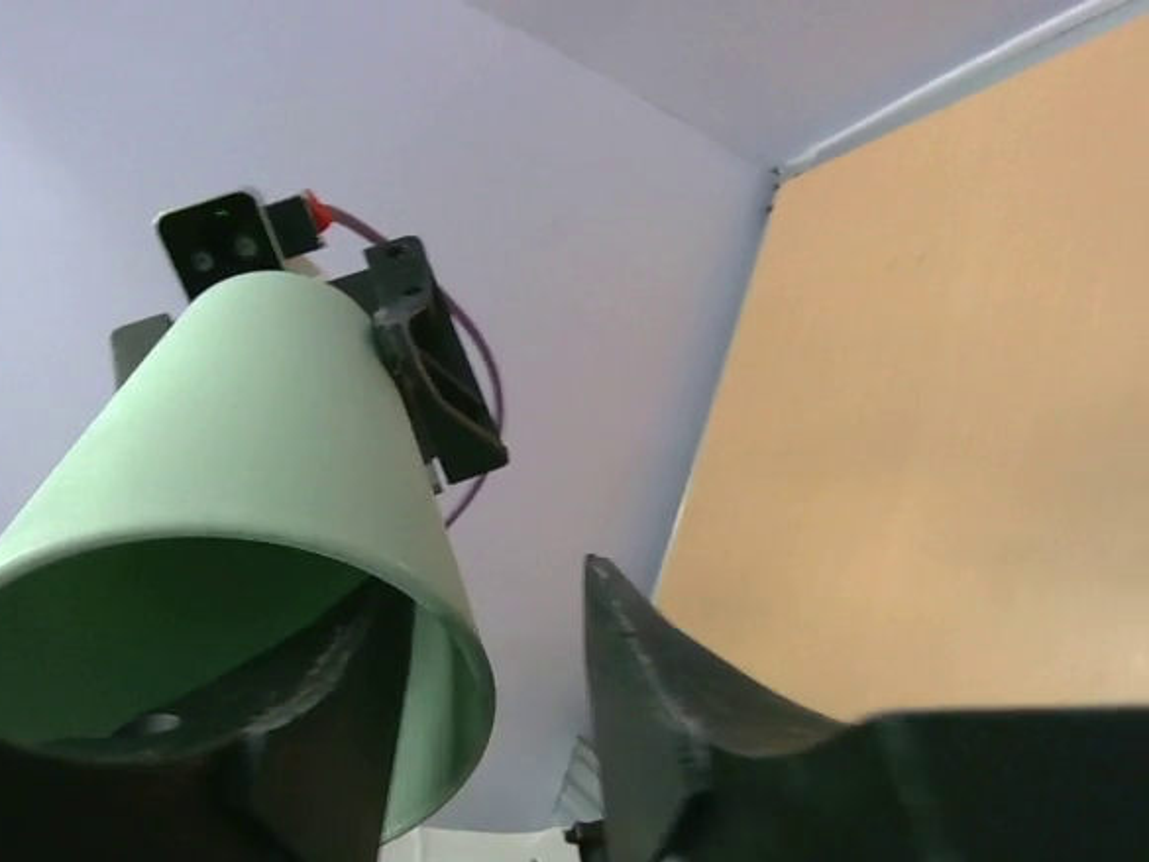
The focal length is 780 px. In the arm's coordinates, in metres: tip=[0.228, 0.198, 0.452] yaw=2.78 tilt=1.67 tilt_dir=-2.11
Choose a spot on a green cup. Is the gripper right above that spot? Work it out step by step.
Green cup: at (248, 480)
Going straight down, the gripper lands at: (497, 577)
Error right in the picture ≈ 0.020 m, after correcting for the viewing angle (in raw pixels, the point is left of the landing spot)
Error up in the picture ≈ -0.021 m, after correcting for the viewing angle (in raw pixels, the point is above the landing spot)
Picture right, in the arm's axes = (cos(yaw), sin(yaw)) = (cos(2.78), sin(2.78)) = (-0.935, 0.354)
Picture up, in the arm's axes = (-sin(yaw), cos(yaw)) = (-0.354, -0.935)
Move = error right × picture right + error up × picture up = 0.020 × (-0.935, 0.354) + (-0.021) × (-0.354, -0.935) = (-0.011, 0.027) m
Target = tip + move = (0.228, 0.198) + (-0.011, 0.027) = (0.217, 0.225) m
Distance to move = √((-0.011)² + 0.027²) = 0.029 m
Lined up (within 0.02 m)? 0.029 ≥ 0.02, so no
